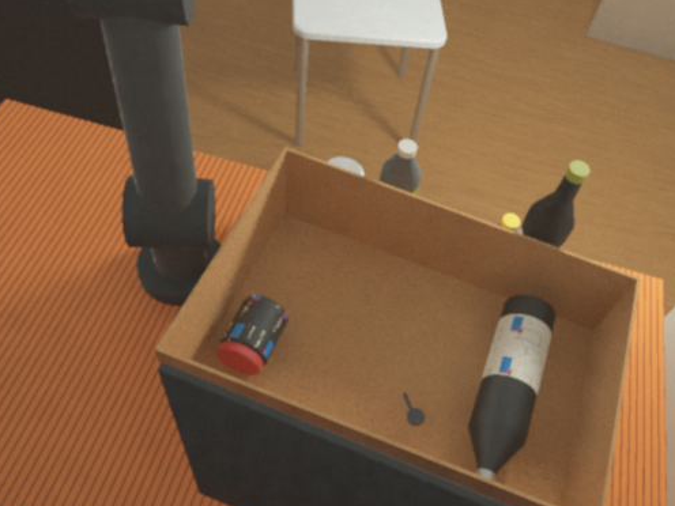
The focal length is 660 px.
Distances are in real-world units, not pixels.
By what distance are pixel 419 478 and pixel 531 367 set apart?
52.5 centimetres

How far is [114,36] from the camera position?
2.442 feet

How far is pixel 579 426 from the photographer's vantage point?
0.997m

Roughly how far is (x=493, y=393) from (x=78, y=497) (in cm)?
59.6

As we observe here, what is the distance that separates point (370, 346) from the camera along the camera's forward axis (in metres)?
1.072

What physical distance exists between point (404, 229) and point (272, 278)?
24.0cm

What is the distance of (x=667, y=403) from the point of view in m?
1.190

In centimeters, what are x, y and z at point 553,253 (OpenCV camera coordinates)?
(34.1, 0.1, 101.7)

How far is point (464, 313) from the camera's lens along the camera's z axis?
3.682 ft

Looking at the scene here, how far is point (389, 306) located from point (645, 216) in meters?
1.456

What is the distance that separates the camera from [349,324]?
109.2 cm

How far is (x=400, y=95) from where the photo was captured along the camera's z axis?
2422 millimetres

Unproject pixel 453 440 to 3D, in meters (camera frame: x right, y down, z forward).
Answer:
(0.179, 0.287, 0.989)

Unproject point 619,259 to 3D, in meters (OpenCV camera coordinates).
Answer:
(0.916, 0.019, 2.071)

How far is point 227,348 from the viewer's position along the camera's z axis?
3.188 feet

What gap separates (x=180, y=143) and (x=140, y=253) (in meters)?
0.298

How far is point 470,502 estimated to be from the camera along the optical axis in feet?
1.649
